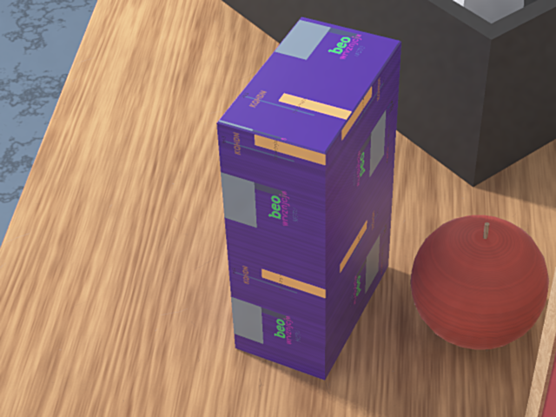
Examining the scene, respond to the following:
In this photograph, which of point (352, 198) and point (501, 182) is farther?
point (501, 182)

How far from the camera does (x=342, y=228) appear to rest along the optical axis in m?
0.59

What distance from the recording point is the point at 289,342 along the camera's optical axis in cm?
63.7

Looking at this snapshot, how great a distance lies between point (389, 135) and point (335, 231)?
0.247 feet

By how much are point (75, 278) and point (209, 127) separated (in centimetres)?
16.7

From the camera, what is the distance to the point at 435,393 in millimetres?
638

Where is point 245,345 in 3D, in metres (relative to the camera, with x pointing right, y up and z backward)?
(-0.019, -0.080, -0.658)

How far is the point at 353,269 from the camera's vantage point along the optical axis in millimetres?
633

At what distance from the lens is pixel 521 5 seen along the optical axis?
77.0 centimetres

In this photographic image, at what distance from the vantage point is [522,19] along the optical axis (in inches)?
27.31

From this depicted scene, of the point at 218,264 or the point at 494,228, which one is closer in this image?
the point at 494,228

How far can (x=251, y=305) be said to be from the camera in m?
0.63

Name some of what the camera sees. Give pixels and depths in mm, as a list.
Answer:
- box (309, 192): 550 mm

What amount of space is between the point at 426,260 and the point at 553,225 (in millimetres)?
140

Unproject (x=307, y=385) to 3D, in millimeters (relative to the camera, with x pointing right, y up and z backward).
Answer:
(17, -101, -644)

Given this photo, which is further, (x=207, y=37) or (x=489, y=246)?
(x=207, y=37)

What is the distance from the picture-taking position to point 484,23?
0.69m
